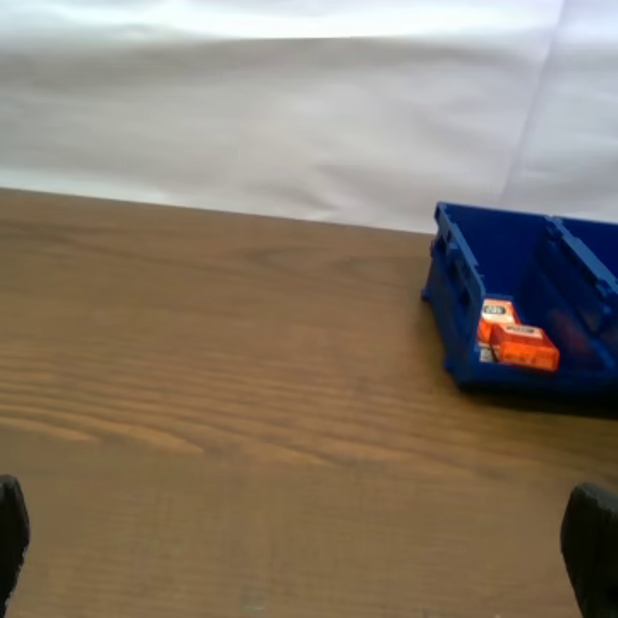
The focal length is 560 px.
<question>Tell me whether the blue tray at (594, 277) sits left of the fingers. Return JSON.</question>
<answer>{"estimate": false}</answer>
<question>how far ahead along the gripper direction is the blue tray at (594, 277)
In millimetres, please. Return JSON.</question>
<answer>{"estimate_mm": 296}</answer>
